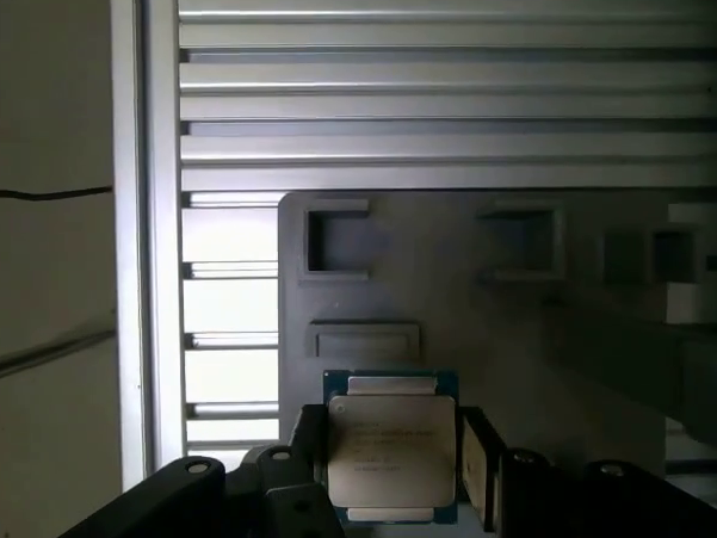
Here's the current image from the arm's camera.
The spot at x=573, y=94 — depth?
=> 0.27 meters.
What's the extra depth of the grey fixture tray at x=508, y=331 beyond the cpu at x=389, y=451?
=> 0.11 meters.
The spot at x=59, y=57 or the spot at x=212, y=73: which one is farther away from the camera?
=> The spot at x=59, y=57.
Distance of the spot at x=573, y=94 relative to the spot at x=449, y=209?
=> 0.10 meters.
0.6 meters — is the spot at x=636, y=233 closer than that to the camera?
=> Yes.
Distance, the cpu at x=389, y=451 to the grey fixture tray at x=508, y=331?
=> 0.13 meters.
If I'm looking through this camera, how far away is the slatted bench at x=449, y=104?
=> 0.27 meters.
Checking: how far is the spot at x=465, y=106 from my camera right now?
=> 0.27 meters.
